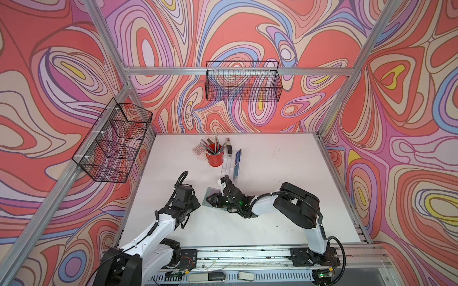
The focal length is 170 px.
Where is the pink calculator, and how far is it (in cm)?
(200, 150), 112.2 cm
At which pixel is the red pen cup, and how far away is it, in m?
(214, 155), 1.006 m
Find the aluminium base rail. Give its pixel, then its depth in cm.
(285, 265), 73.5 cm
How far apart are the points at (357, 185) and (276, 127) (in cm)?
59.8
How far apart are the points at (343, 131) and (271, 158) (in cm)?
44.8
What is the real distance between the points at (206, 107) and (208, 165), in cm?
37.0
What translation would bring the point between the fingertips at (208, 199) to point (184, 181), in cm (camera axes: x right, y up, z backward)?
-9.2, 10.9, 11.5
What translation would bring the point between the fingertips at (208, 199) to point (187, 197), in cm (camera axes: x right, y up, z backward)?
-6.0, 6.0, 19.5
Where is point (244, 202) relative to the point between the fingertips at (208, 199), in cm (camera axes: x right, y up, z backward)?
17.1, 2.5, 13.9
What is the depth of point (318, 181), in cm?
100.0
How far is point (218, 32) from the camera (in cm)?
81.9
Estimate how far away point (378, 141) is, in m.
0.789
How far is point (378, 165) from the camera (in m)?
0.789
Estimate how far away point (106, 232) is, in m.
0.787
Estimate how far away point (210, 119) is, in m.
1.194
